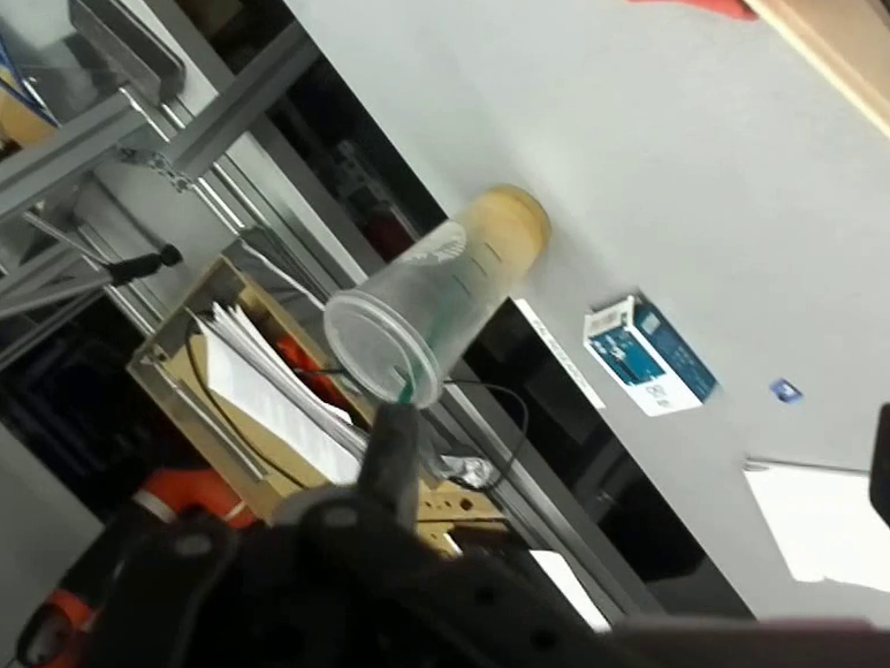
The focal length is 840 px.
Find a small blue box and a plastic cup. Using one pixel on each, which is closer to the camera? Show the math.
Small blue box: pixel (651, 354), depth ~ 66.3 cm
Plastic cup: pixel (453, 286), depth ~ 58.8 cm
Compare the depths: 58.8 < 66.3
Answer: plastic cup
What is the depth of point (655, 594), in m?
1.16
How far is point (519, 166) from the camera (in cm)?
63.5
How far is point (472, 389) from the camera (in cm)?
101.1
